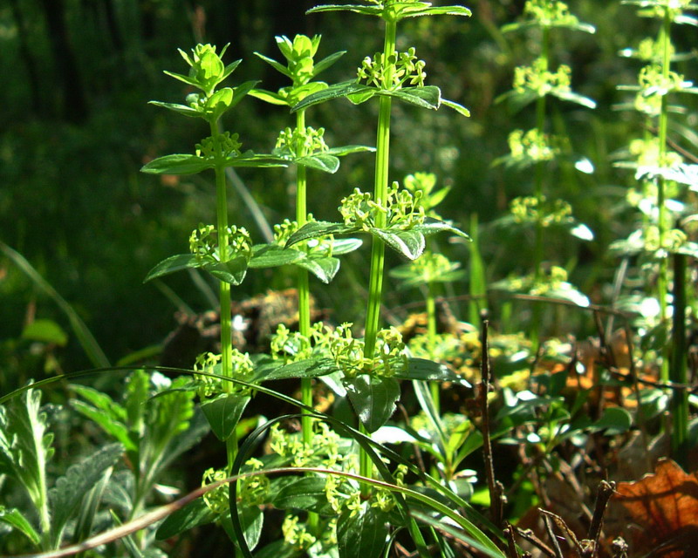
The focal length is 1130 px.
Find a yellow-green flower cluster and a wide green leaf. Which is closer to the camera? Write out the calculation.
Yellow-green flower cluster: pixel (390, 207), depth ~ 39.8 cm
Wide green leaf: pixel (78, 486), depth ~ 45.5 cm
Comparison: 39.8 < 45.5
Closer: yellow-green flower cluster
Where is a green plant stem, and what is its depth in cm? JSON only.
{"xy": [379, 220], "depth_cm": 39.4}
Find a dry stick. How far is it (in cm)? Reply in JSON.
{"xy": [485, 430], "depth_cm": 42.3}
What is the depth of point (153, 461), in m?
0.496
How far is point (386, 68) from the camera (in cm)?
39.2
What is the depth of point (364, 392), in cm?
38.1
